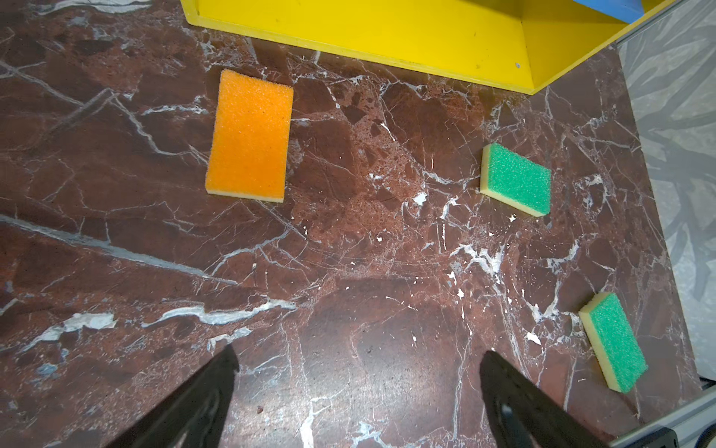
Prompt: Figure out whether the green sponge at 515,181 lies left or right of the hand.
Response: Right.

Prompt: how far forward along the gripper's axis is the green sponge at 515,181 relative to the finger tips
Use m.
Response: Roughly 0.28 metres.

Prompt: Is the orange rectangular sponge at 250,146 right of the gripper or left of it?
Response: Left.

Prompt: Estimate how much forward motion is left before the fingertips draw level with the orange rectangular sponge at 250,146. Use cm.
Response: Roughly 19 centimetres.

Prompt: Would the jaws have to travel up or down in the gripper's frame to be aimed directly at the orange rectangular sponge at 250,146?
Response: Up.

